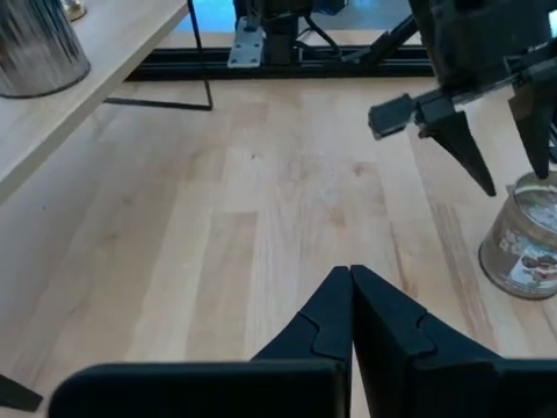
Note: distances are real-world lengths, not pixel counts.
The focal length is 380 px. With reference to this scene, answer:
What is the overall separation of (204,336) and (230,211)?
14.0cm

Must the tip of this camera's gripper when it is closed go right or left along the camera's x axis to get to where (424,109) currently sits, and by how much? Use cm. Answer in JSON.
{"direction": "right", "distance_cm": 8.9}

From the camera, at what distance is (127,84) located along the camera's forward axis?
2.020 feet

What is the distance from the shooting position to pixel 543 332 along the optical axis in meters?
0.293

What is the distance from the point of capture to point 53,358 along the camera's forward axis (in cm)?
31.7

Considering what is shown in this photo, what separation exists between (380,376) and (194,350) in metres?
0.268

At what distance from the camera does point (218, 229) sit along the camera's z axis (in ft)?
1.302

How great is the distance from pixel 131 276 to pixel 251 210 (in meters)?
0.134

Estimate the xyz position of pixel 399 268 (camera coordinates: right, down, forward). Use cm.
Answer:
(11.5, 5.7, 34.7)

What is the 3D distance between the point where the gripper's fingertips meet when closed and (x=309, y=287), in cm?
24.0

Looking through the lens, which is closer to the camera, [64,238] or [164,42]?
[64,238]

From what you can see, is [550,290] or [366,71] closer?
[550,290]

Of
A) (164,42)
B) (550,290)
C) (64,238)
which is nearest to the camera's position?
(550,290)

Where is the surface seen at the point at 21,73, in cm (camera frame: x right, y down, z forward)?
(-19.2, -10.1, 29.8)

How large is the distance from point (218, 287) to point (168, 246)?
74 mm

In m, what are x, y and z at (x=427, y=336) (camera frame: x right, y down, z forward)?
(0.026, 0.022, 0.062)

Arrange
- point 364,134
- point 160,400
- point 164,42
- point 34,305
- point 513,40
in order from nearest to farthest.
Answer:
1. point 160,400
2. point 513,40
3. point 34,305
4. point 364,134
5. point 164,42

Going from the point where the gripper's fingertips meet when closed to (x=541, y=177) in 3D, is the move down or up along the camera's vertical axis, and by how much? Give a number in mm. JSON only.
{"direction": "up", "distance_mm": 45}

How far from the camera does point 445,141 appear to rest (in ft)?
0.935

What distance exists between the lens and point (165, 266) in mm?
371

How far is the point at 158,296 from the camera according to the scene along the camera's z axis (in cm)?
34.8

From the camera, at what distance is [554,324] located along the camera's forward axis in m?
0.297

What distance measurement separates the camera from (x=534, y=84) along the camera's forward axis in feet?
0.836

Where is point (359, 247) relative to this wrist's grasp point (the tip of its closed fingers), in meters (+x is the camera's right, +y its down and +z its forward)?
(0.061, 0.018, 0.260)

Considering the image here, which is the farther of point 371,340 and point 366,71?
point 366,71

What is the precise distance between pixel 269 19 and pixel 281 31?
0.025 meters

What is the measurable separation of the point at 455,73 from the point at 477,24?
35 millimetres
